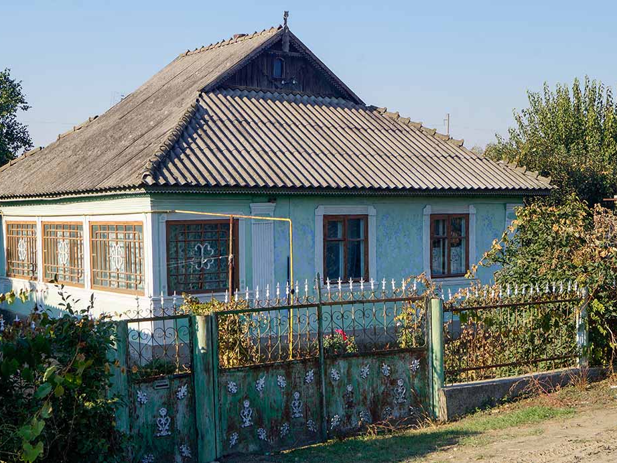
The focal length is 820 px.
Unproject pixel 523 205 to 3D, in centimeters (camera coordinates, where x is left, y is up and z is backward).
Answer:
(-485, 59, -1855)

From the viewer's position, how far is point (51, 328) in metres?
7.14

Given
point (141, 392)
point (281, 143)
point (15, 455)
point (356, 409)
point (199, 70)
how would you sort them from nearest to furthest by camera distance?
point (15, 455) → point (141, 392) → point (356, 409) → point (281, 143) → point (199, 70)

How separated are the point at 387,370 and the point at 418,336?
2.17ft

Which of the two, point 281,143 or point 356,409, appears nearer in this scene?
point 356,409

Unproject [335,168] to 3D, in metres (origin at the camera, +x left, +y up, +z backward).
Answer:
(-0.53, 1.25, -16.27)

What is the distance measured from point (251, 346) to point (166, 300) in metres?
5.02

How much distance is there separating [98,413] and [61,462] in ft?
1.67

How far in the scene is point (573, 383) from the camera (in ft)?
35.9

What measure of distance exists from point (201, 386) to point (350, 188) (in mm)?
7842

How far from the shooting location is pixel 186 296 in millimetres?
10909

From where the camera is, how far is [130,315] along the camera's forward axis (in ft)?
45.4

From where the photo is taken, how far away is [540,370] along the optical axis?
1100 cm

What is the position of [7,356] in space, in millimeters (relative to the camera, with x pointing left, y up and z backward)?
(2498, -1041, -6768)

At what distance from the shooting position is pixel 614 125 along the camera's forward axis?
3688cm

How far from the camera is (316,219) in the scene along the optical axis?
51.2 ft

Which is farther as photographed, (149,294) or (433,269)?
(433,269)

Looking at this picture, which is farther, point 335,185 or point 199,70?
point 199,70

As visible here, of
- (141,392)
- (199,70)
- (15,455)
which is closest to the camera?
(15,455)

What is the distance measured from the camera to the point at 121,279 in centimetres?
1501

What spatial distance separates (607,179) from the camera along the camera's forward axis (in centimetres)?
3040

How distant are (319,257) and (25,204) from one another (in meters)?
7.25

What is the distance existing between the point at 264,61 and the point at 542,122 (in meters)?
23.8
